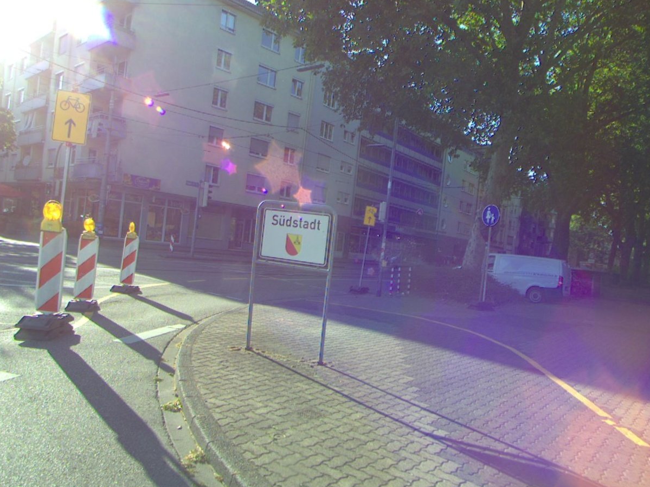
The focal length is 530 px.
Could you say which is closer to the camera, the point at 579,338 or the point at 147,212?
the point at 579,338

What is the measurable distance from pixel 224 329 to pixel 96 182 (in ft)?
94.9

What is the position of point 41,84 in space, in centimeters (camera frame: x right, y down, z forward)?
(-2273, -1225, 4363)

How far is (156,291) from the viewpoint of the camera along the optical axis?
41.3 feet

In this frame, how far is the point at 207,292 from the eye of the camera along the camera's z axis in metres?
13.8

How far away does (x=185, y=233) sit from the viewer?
38021 mm

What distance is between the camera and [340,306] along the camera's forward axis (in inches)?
524

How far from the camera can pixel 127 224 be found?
40.6m

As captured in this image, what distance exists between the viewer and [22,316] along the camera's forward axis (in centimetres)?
789

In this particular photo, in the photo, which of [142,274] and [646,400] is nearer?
[646,400]

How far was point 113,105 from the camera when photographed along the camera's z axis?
103 ft

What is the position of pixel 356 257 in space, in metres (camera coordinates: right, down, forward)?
(3.15, 1.38, 53.26)

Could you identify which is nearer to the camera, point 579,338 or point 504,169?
point 579,338

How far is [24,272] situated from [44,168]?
31.7 m

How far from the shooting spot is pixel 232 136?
40.2m

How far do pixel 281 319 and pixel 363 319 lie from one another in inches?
80.7

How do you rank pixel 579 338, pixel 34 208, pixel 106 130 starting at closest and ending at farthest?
pixel 579 338
pixel 106 130
pixel 34 208

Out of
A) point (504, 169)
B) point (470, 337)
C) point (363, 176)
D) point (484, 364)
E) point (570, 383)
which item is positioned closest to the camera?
point (570, 383)

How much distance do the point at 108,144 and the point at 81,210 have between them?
7337 millimetres

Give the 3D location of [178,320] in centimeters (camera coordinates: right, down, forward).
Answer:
(-243, 123, 892)

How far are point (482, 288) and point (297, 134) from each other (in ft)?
95.1

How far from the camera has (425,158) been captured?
6346 cm

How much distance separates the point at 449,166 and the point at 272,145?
107ft
